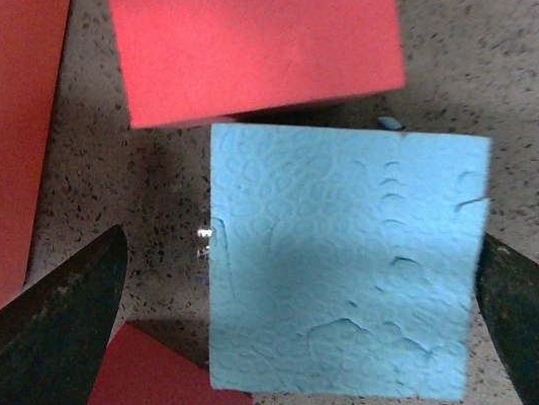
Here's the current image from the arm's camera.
The distance from the camera to the red foam cube near <241, 16> is 79 mm.
To face the red foam cube near <241, 16> head-on, the hand should translate 13 mm to the left and 53 mm up.
